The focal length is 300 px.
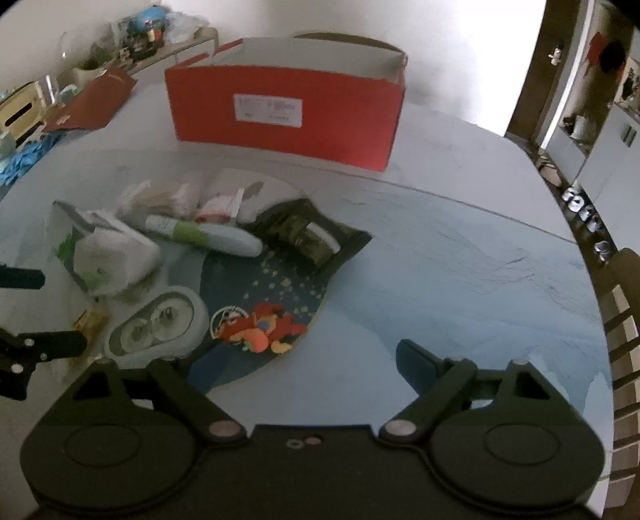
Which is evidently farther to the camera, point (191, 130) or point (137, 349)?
point (191, 130)

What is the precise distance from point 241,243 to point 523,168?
1.477 ft

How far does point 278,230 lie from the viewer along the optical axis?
226 mm

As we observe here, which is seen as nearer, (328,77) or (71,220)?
(71,220)

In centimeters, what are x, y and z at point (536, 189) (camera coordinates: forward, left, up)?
(34.2, -33.3, 12.6)

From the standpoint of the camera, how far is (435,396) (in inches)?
2.71

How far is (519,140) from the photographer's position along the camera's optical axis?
217.0cm

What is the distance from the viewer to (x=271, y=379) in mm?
179

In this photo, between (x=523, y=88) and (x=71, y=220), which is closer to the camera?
(x=71, y=220)

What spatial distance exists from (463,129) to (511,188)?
16.8 centimetres

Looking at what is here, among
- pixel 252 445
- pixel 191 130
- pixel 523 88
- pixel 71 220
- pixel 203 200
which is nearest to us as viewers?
pixel 252 445

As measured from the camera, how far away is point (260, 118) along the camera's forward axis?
29.9 cm

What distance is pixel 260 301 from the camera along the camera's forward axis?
212 mm

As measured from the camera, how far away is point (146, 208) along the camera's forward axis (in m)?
0.236

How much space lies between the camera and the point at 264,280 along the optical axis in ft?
0.733

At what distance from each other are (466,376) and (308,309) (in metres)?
0.143

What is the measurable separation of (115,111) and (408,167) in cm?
57.0

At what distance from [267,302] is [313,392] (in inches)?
2.87

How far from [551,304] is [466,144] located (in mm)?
289

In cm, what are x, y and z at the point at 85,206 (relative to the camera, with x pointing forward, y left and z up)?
(27.3, 27.3, 8.1)

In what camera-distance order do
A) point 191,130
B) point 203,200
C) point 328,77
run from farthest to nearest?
1. point 191,130
2. point 203,200
3. point 328,77

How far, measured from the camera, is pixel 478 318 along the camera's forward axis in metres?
0.212

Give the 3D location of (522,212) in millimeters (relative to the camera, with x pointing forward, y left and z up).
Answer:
(302, -261, 77)
